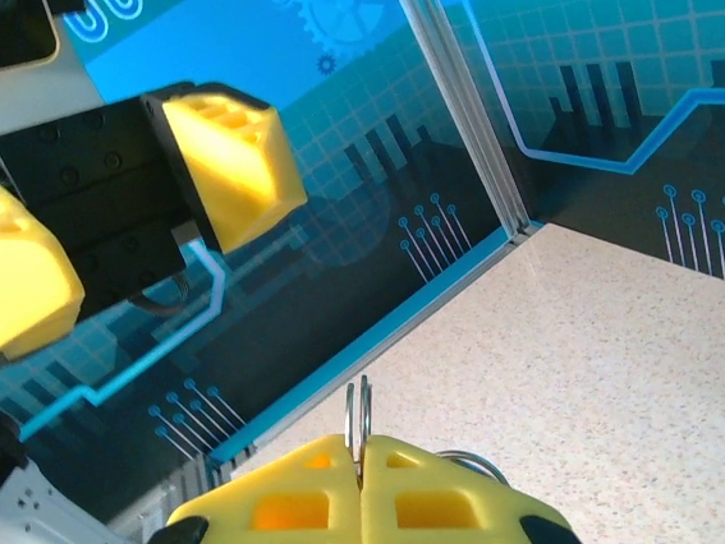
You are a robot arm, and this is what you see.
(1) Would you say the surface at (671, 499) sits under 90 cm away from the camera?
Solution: Yep
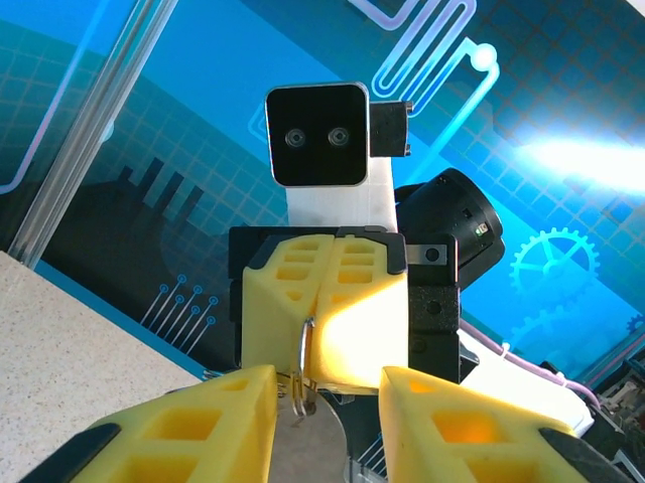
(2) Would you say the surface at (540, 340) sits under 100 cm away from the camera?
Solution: Yep
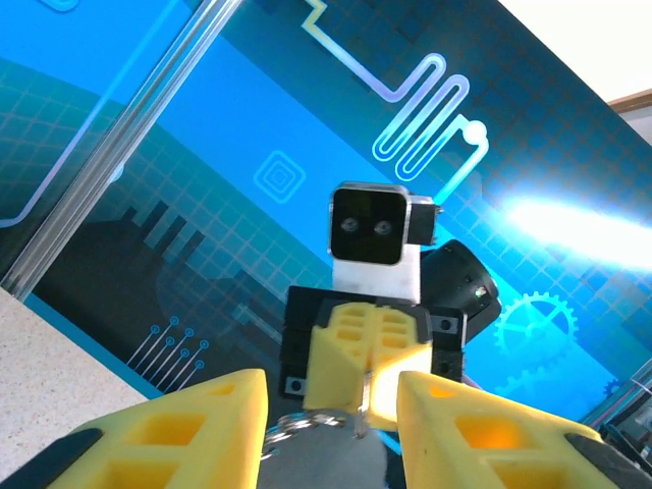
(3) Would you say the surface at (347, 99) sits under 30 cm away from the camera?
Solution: Nope
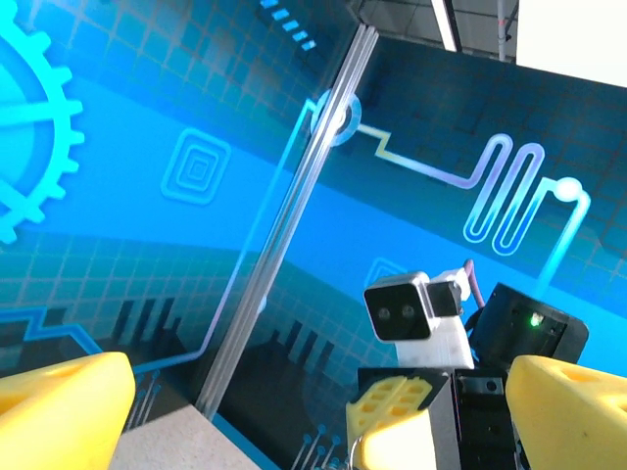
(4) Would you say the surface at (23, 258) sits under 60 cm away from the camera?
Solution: Yep
